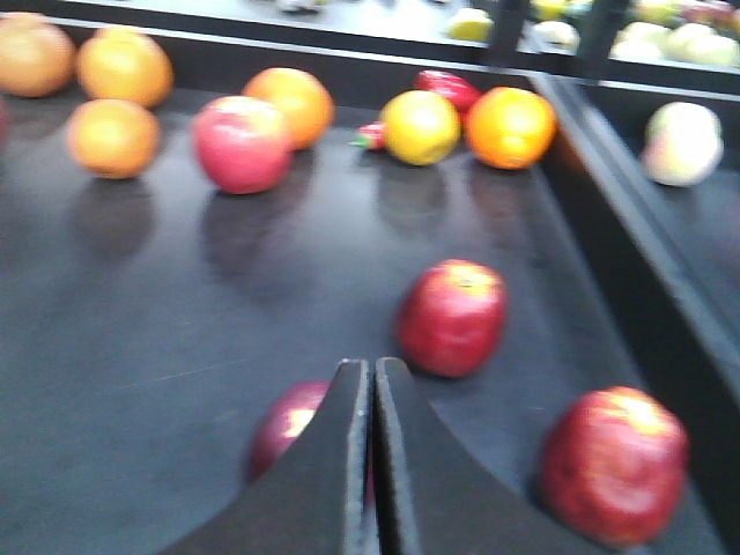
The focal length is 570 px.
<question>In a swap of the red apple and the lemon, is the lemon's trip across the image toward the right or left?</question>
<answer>Right</answer>
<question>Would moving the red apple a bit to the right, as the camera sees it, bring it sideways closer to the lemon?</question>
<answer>No</answer>
